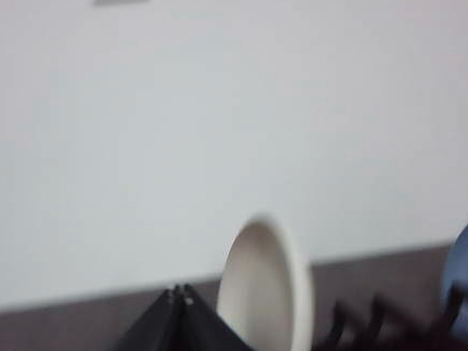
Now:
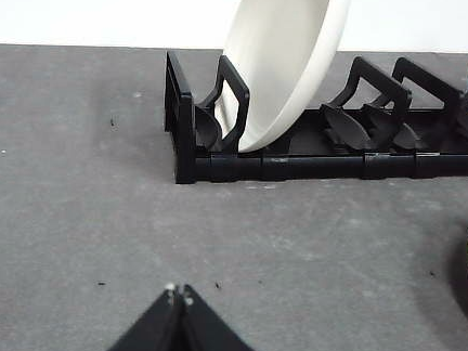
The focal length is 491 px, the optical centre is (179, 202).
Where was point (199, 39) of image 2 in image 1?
[196, 268]
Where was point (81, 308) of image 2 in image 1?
out of view
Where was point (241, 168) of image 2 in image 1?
out of view
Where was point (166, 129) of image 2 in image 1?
out of view
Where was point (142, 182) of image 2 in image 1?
out of view
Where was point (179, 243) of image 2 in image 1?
out of view
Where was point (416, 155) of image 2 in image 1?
out of view
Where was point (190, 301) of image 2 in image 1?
on the gripper
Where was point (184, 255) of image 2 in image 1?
out of view
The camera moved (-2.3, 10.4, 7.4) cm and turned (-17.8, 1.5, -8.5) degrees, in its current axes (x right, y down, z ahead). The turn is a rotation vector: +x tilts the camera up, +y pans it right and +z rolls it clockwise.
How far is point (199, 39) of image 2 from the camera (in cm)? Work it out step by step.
In image 1: (196, 268)
Lens distortion: small
Without the rotation = (196, 268) rotated by (17.8, -1.5, 8.5) degrees = (185, 116)
Disparity in y = 116 - 39 = 77 px
Pixels from centre = 116 - 202 = -86 px
Depth = (focal length · move down - pixels from centre · move ahead) / disparity = (491 · 10.4 - (-86) · 7.4) / 77 = (5106.4 - (-636.4)) / 77 = 5742.8 / 77 = 74.6 cm
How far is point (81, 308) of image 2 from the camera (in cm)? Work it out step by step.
In image 1: out of view, so can't triangulate
Estimated depth ≈ 29.2 cm
